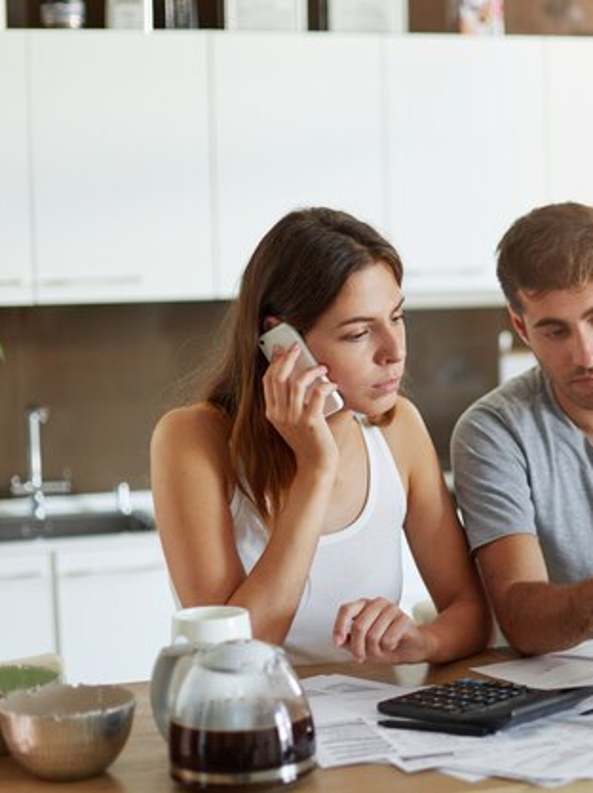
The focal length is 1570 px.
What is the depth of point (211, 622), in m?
1.700
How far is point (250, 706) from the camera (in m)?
1.575
